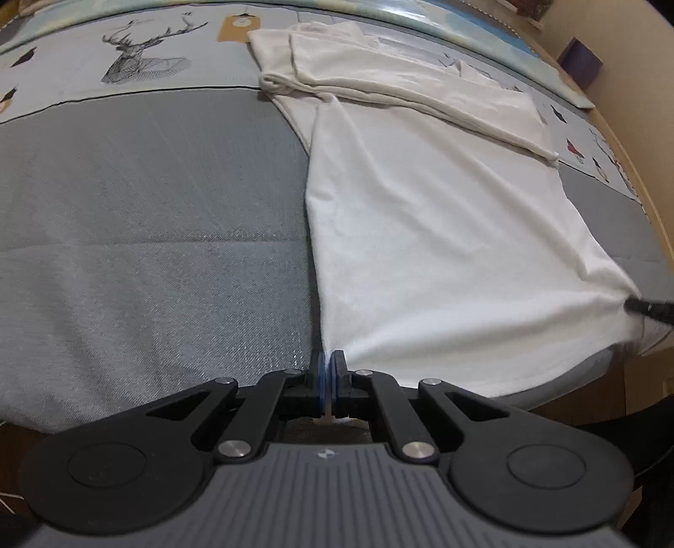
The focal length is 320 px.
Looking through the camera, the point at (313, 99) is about 12in away.
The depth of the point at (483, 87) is 16in.
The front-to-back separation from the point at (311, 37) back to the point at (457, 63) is 5in.
